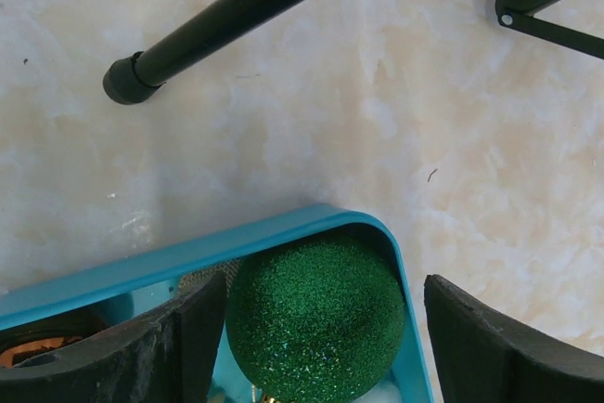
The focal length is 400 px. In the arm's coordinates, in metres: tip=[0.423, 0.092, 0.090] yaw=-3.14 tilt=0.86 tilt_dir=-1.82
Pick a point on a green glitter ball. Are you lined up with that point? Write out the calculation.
Green glitter ball: at (316, 306)
Spot straight below the gripper: (320, 278)
Offset right in the image ≈ -0.002 m
Offset up in the image ≈ -0.011 m
Image right, in the arm's axes = (cos(yaw), sin(yaw)) = (cos(-3.14), sin(-3.14)) = (-1.000, -0.002)
Image up, in the arm's axes = (-sin(yaw), cos(yaw)) = (0.002, -1.000)
Move = offset right × image right + offset up × image up = -0.002 × (-1.000, -0.002) + (-0.011) × (0.002, -1.000) = (0.002, 0.011) m
New position = tip + move = (0.423, 0.092) + (0.002, 0.011) = (0.425, 0.103) m
Distance to move = √(0.002² + 0.011²) = 0.011 m
Lined up (within 0.02 m)? 0.011 < 0.02, so yes
